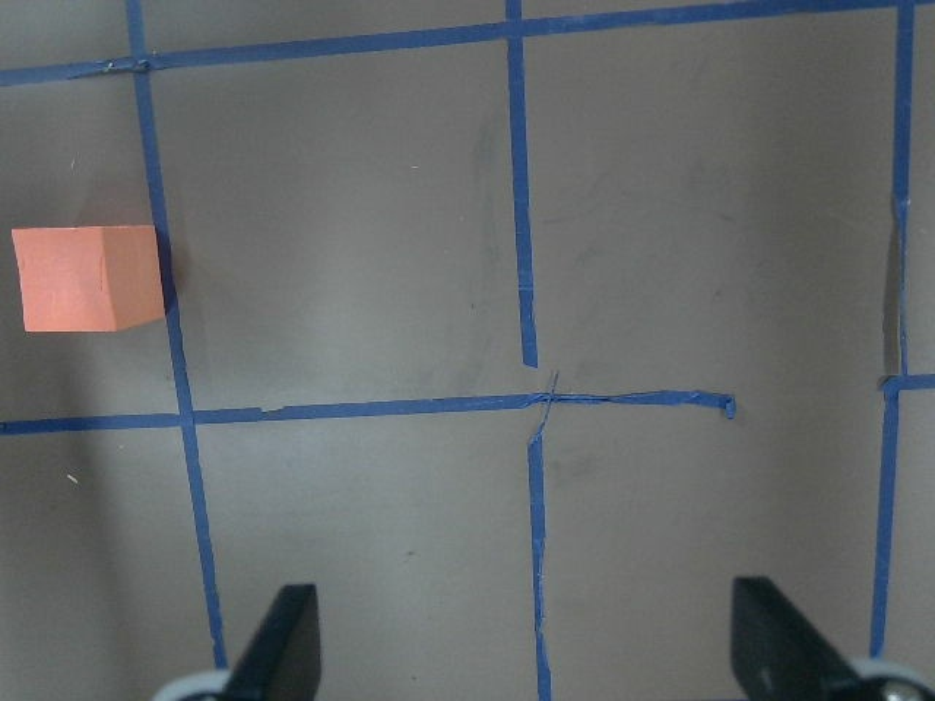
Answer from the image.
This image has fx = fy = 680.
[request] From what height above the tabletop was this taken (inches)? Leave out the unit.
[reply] 17.7
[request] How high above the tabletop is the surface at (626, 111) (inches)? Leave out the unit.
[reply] 0.0
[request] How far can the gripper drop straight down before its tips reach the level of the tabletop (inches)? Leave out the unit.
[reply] 11.9
